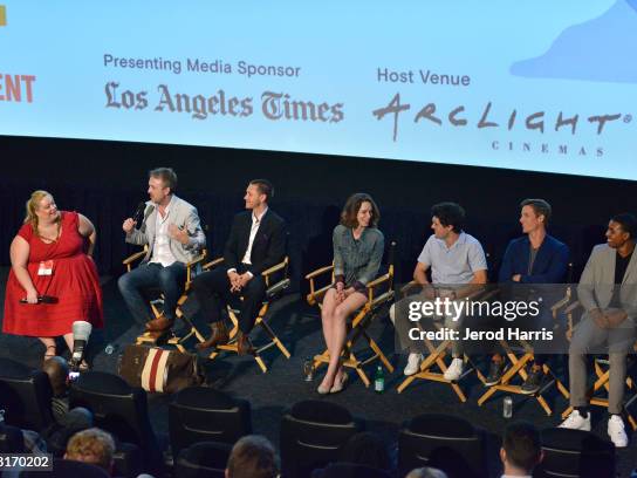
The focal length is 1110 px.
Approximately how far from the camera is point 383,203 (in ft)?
28.3

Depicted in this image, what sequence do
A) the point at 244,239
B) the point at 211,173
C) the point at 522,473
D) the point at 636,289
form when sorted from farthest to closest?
the point at 211,173 > the point at 244,239 > the point at 636,289 > the point at 522,473

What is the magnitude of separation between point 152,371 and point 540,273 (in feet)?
7.72

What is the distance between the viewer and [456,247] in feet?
22.0

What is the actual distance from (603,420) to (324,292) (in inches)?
72.9

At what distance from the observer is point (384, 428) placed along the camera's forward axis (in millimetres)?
6137

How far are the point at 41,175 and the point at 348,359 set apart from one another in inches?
157

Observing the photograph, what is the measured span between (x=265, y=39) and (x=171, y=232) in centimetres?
194

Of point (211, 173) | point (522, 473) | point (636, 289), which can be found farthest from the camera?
point (211, 173)

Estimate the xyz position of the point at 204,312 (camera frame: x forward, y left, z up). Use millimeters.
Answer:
(7160, 733, -470)

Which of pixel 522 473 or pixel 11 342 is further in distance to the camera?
pixel 11 342

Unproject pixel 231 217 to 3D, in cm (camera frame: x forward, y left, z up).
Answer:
(856, 67, 17)

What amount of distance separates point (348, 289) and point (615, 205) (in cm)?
229

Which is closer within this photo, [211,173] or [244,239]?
[244,239]

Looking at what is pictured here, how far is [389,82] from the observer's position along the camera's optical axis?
318 inches

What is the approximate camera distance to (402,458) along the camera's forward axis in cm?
460

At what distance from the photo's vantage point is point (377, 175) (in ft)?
28.5

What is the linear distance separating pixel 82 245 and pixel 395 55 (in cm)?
262

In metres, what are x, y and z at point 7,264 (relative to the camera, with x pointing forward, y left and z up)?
(9.29, 2.59, -0.21)

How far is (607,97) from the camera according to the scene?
735cm

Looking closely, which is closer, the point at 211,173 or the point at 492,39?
the point at 492,39

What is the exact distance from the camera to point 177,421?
4.93 meters

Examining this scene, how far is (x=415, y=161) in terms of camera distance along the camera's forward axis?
8.27 meters
